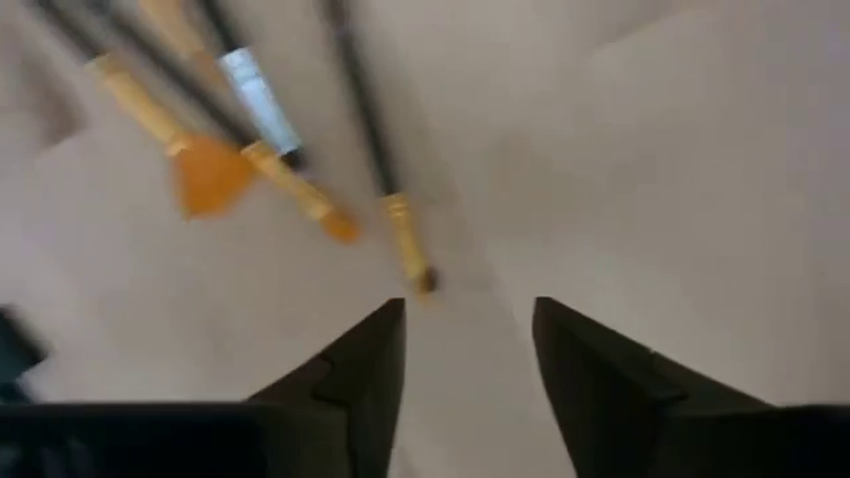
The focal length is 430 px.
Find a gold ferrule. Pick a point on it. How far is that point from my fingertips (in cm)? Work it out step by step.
Where the fingertips would meet: at (468, 315), depth ≈ 10.9 cm
Gold ferrule: at (396, 206), depth ≈ 13.9 cm
Ahead = object depth - fingertip depth = 13.9 - 10.9 = 3.0 cm
Right of the fingertips ≈ -2.0 cm
Down from the fingertips ≈ -3.0 cm
Total distance = sqrt(ahead^2 + right^2 + down^2) = sqrt(3.0^2 + (-2.0)^2 + (-3.0)^2) = 4.7 cm
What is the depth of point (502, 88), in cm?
12.4
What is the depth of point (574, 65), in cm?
12.1
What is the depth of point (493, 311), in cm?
14.9
